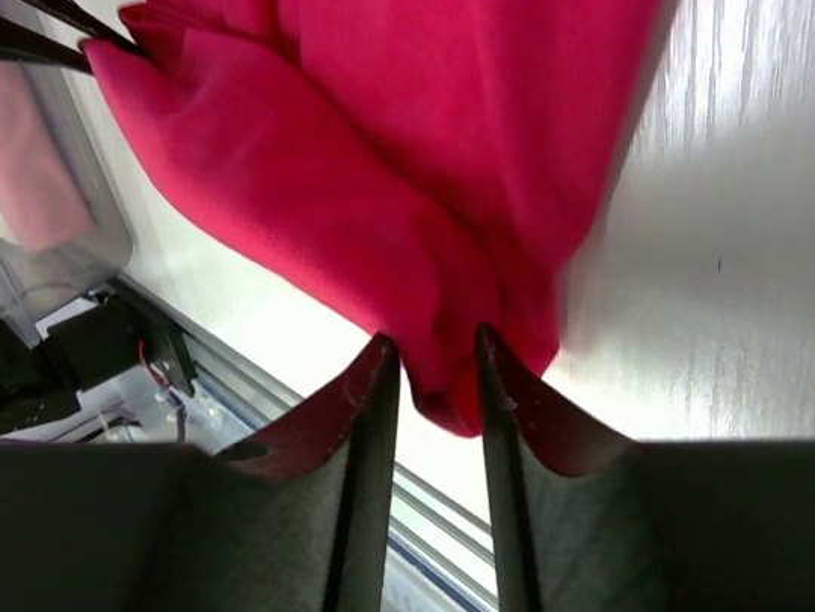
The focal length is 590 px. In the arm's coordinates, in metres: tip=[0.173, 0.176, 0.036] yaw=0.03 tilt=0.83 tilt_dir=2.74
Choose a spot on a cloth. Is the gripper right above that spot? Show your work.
Cloth: at (381, 91)
Spot straight below the gripper: (437, 332)
Offset right in the picture ≈ -0.042 m
Offset up in the picture ≈ 0.048 m
Picture right, in the arm's axes = (cos(yaw), sin(yaw)) = (cos(0.03), sin(0.03)) = (1.000, 0.030)
Picture up, in the arm's axes = (-sin(yaw), cos(yaw)) = (-0.030, 1.000)
Move = offset right * picture right + offset up * picture up = -0.042 * (1.000, 0.030) + 0.048 * (-0.030, 1.000) = (-0.043, 0.047) m
Goal = tip + move = (0.173, 0.176) + (-0.043, 0.047) = (0.130, 0.223) m
Distance to move = sqrt((-0.043)^2 + 0.047^2) = 0.064 m
Lined up (within 0.02 m)? 0.064 >= 0.02, so no
